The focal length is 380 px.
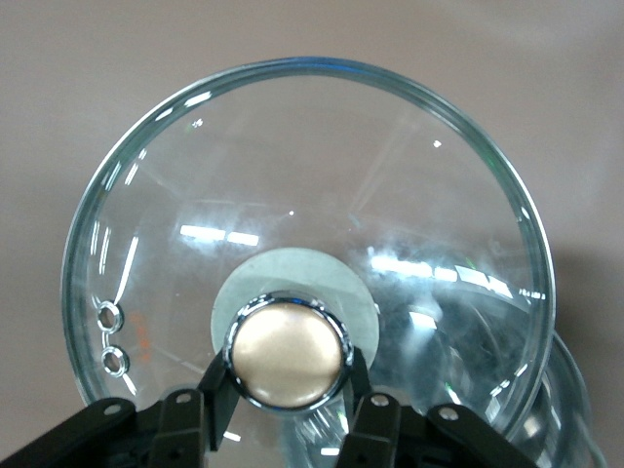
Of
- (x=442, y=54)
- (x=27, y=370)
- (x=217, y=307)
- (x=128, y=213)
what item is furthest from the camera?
(x=27, y=370)

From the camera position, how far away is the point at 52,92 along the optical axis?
396 millimetres

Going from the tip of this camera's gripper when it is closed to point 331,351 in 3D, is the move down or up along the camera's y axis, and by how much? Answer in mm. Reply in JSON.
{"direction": "up", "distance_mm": 22}

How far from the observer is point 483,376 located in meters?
0.188

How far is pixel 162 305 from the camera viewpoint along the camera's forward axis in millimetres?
199

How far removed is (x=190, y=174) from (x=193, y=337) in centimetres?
8.8

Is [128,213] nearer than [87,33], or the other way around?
[128,213]

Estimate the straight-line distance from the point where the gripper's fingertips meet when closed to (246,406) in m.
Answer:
0.078

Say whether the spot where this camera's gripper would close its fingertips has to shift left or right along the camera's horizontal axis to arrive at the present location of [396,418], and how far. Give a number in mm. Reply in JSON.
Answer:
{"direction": "right", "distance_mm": 34}

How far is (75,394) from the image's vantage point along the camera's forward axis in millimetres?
431

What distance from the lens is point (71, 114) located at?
1.307 ft

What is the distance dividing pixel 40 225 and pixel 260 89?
32.1cm

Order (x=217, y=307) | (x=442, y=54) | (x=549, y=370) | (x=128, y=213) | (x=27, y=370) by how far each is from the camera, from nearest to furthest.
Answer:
(x=217, y=307), (x=128, y=213), (x=549, y=370), (x=442, y=54), (x=27, y=370)

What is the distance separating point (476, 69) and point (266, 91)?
247 mm

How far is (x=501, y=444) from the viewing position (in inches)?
3.75

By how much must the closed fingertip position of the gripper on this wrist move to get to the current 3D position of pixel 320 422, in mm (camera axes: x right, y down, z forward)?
(13, 41, 46)

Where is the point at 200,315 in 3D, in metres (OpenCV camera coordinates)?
(-0.060, 0.041, 0.199)

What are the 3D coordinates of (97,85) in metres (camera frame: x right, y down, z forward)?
(-0.229, -0.161, 0.395)

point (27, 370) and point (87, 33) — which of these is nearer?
point (87, 33)

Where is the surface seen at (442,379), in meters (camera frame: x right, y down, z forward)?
(0.064, 0.071, 0.188)

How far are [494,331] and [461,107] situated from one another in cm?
27.4

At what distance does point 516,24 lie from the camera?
1.247 feet

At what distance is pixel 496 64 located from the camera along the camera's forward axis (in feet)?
1.260

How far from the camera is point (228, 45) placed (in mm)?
388

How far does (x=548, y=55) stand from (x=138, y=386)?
1.516 feet

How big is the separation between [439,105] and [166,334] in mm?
184

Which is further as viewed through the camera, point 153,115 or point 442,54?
point 442,54
